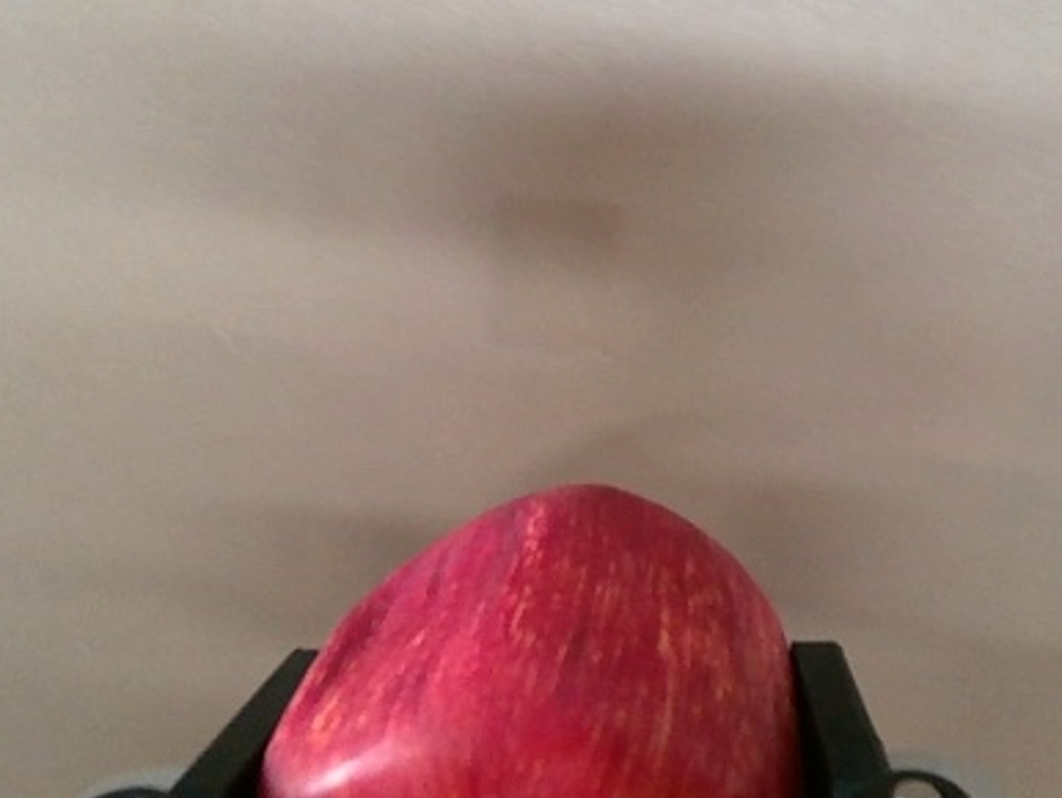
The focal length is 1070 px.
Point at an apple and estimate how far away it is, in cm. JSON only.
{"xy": [535, 741], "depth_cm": 9.8}
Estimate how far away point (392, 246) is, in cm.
19.8
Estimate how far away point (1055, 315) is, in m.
0.200
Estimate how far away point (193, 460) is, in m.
0.210
